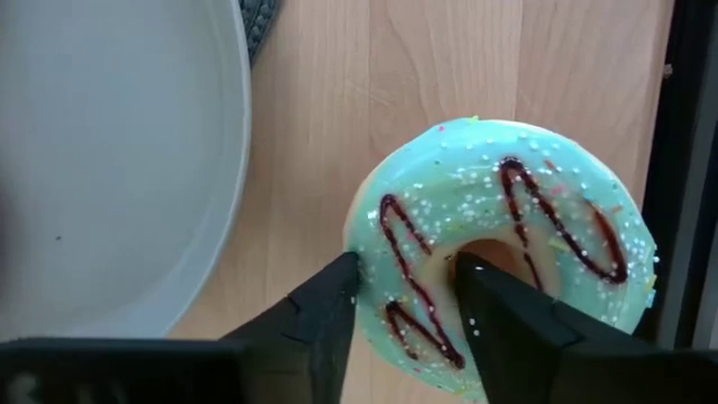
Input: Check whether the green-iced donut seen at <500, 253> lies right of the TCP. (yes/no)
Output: Yes
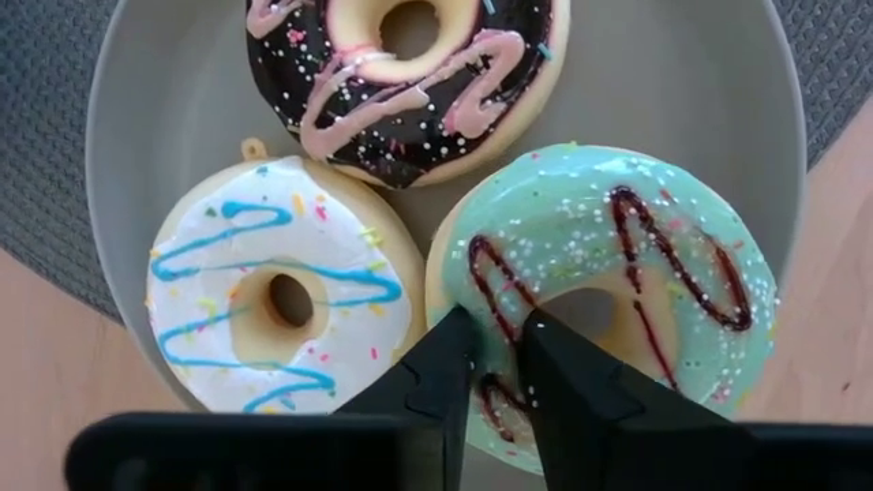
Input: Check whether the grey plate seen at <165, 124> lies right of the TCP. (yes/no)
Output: No
